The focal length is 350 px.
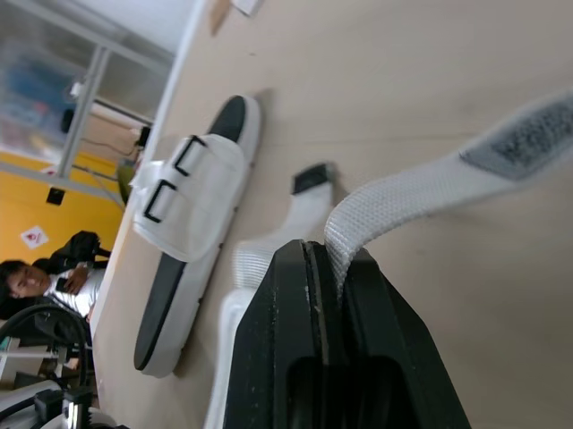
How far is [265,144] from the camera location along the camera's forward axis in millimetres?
304

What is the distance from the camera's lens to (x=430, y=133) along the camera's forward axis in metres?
0.159

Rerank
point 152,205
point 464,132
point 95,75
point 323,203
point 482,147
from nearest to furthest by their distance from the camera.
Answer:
point 482,147, point 464,132, point 323,203, point 152,205, point 95,75

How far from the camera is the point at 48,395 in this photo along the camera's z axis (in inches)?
9.59

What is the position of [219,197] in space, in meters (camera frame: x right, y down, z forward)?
(-0.059, -0.017, 0.309)

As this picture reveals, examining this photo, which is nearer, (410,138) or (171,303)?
(410,138)

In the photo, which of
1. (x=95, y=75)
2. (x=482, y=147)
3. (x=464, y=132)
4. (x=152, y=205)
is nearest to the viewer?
(x=482, y=147)

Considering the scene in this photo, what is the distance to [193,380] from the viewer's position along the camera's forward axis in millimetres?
287

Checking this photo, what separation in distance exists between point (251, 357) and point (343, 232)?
3.2cm

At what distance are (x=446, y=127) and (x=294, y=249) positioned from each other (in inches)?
4.40

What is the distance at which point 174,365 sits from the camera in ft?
1.032

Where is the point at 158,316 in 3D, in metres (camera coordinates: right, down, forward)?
(-0.116, 0.090, 0.318)

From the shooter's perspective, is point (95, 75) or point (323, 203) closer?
point (323, 203)

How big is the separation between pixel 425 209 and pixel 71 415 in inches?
9.61

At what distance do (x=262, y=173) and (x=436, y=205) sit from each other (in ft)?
0.736

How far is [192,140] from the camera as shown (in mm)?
298

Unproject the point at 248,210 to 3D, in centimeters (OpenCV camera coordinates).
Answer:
(-3.3, -0.6, 30.0)

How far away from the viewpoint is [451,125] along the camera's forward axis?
0.150 meters

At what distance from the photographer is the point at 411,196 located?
0.258ft

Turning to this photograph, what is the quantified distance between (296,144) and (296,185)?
1.77 inches

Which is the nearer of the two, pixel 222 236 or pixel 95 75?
pixel 222 236

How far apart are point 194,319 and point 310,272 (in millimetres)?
277

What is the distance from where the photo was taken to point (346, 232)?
76 mm
